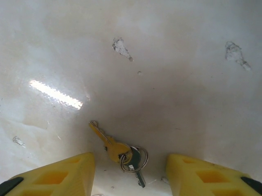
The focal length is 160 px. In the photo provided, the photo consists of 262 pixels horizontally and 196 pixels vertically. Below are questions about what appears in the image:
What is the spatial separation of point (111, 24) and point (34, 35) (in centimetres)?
3.8

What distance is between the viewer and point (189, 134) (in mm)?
85

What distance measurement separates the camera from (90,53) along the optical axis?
0.253 feet

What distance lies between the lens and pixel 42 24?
7.5 cm

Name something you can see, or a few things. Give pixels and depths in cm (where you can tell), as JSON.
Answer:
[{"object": "key", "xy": [105, 139], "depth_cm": 8.9}, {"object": "small wire ring", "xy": [134, 159]}]

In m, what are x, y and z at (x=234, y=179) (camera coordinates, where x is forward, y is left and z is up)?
(0.062, -0.040, -0.031)

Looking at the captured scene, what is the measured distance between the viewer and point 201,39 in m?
0.072

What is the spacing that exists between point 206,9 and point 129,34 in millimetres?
35

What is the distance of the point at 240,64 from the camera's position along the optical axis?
2.90 inches

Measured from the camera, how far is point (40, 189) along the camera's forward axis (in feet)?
0.192

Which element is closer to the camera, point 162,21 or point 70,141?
point 162,21

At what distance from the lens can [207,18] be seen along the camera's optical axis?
6.9 cm

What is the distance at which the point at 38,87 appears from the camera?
84 mm

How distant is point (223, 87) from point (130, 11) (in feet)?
0.185

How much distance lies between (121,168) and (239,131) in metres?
0.067

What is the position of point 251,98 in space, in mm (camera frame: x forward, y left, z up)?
(78, -59, 1)
